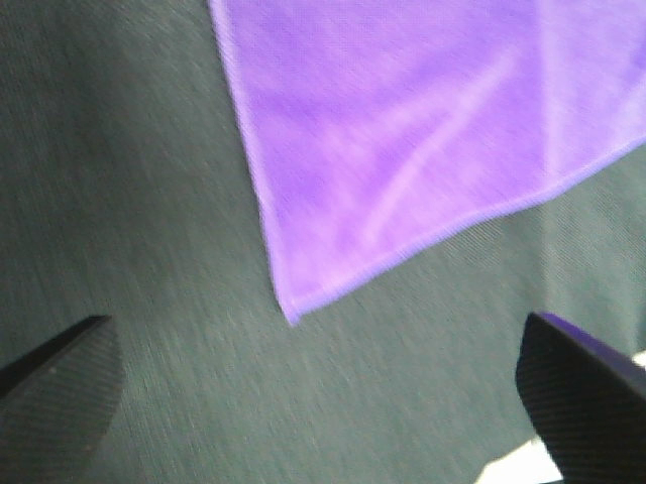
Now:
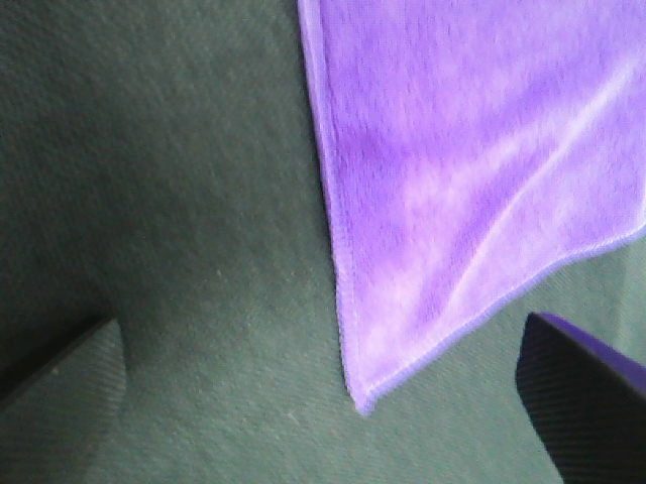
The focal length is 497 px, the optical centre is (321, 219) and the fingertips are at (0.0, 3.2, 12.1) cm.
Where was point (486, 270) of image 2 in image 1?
[397, 216]
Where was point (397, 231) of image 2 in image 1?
[308, 174]
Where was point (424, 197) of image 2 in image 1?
[329, 148]
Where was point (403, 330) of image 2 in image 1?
[322, 257]
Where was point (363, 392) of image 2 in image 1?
[290, 303]
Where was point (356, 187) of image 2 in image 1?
[269, 136]
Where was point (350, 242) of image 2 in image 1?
[269, 180]
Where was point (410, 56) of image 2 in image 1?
[306, 43]
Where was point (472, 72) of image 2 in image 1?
[362, 55]
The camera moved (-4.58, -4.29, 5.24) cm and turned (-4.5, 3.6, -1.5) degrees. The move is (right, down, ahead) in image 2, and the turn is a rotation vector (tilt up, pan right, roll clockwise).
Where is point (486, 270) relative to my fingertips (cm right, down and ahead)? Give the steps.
Match in image 1: (397, 216)
Lens distortion: small
Corrected for the turn = (397, 216) rotated by (4.5, -3.6, 1.5) degrees = (366, 179)
Shift in x = 366 - 486 = -120 px
Pixels from centre = 366 - 321 = 45 px
Depth = (focal length × move right - pixels from centre × move ahead) / shift = (497 × (-4.58) - 45 × 5.24) / (-120) = (-2276.26 - 235.8) / (-120) = -2512.06 / (-120) = 20.9 cm
Right of the camera = (x - centre x) × depth / focal length = (486 - 321) × 20.9 / 497 = 6.9 cm
Down from the camera = (y - centre y) × depth / focal length = (270 - 219) × 20.9 / 497 = 2.1 cm
From the fingertips = (right, down, depth) - fingertips = (6.9, 2.1, 20.9) - (0.0, 3.2, 12.1) = (6.9, -1.1, 8.8) cm
Is that point where the fingertips would close? no
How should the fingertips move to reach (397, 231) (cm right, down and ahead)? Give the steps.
Match in image 1: (308, 174)
Lens distortion: small
Corrected for the turn = (308, 174) rotated by (4.5, -3.6, 1.5) degrees = (278, 133)
Shift in x = 278 - 397 = -119 px
Pixels from centre = 278 - 321 = -43 px
Depth = (focal length × move right - pixels from centre × move ahead) / shift = (497 × (-4.58) - (-43) × 5.24) / (-119) = (-2276.26 - (-225.32)) / (-119) = -2050.94 / (-119) = 17.2 cm
Right of the camera = (x - centre x) × depth / focal length = (397 - 321) × 17.2 / 497 = 2.6 cm
Down from the camera = (y - centre y) × depth / focal length = (231 - 219) × 17.2 / 497 = 0.4 cm
From the fingertips = (right, down, depth) - fingertips = (2.6, 0.4, 17.2) - (0.0, 3.2, 12.1) = (2.6, -2.8, 5.1) cm
Is that point where the fingertips would close? no
